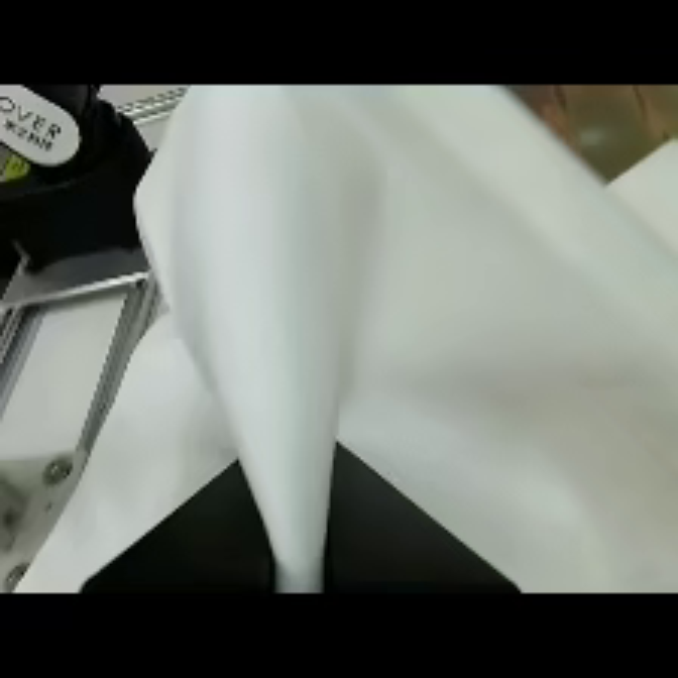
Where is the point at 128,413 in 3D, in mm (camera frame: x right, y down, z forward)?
(-123, 28, 513)

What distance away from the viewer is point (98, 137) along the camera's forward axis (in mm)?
583

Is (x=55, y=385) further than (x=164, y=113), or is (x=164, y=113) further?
(x=164, y=113)

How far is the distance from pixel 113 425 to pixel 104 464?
0.111 ft

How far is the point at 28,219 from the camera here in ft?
2.004

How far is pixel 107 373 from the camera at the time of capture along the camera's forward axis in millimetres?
574

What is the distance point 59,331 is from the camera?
2.110 feet

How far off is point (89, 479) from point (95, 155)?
28.0 cm

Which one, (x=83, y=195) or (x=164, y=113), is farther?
(x=164, y=113)

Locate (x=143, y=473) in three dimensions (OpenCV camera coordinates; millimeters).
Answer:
(-103, 68, 473)

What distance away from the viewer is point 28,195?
588mm

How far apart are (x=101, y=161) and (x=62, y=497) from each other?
0.289m

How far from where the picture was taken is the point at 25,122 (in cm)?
54.4

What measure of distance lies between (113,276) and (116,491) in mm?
239

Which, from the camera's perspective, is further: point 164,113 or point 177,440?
point 164,113

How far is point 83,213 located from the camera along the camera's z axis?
60.5cm

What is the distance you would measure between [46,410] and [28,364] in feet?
0.241

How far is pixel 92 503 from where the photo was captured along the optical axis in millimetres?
467

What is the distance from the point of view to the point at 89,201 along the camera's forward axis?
598 mm

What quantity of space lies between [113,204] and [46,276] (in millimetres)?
111

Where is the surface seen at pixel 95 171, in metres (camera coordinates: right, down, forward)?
(-0.169, -0.173, 0.589)
